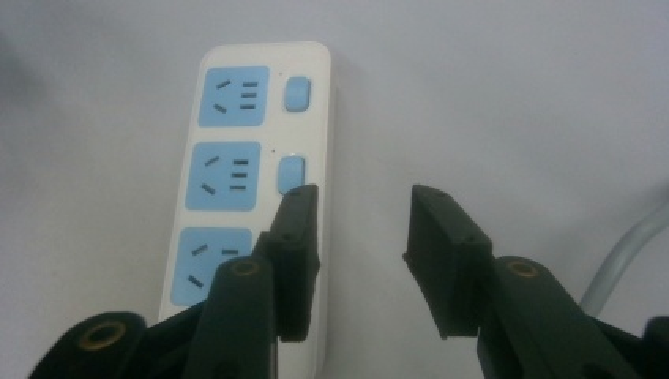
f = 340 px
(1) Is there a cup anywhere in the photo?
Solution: No, there is no cup in the photo.
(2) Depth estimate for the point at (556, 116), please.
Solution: 18.1 cm
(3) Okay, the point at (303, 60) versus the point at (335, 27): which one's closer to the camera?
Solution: the point at (303, 60)
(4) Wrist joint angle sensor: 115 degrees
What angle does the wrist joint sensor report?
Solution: The wrist joint sensor reports 115 degrees.
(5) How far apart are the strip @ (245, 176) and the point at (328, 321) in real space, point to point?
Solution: 8.0 cm
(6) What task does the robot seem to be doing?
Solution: The gripper seems to be reaching toward a power strip, perhaps to press a switch or pick it up.
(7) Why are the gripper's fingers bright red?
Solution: The gripper's fingers are not bright red; they are black or dark grey.
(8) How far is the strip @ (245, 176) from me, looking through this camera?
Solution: 15.9 cm
